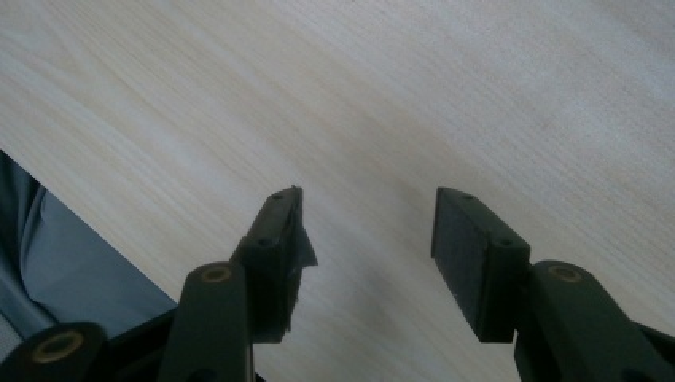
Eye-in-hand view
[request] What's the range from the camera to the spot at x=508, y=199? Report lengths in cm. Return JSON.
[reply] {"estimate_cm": 13.4}
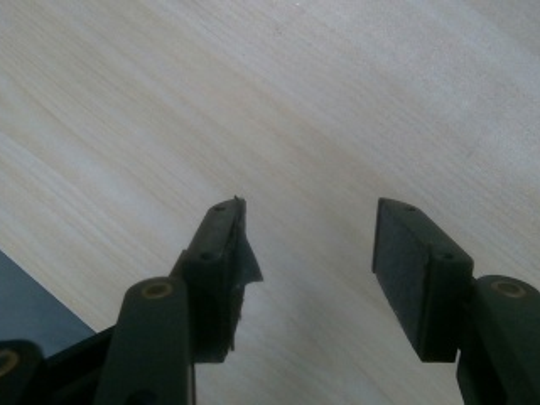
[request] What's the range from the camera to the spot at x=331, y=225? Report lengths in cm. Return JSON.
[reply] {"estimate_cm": 15.0}
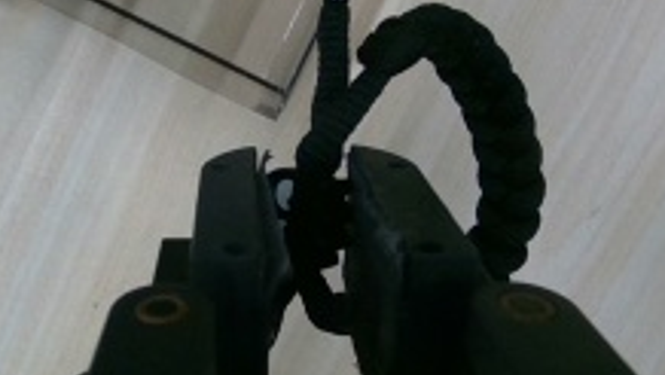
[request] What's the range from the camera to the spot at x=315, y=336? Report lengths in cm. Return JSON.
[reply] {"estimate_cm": 21.0}
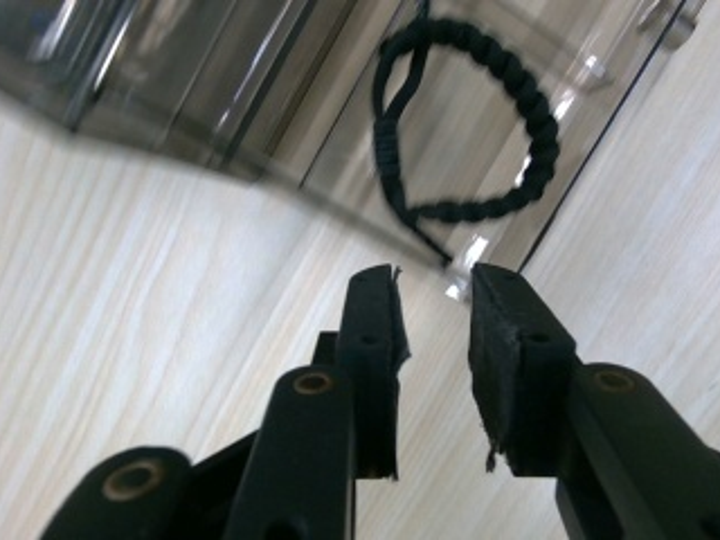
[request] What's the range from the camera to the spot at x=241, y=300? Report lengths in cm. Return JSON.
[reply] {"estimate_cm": 19.8}
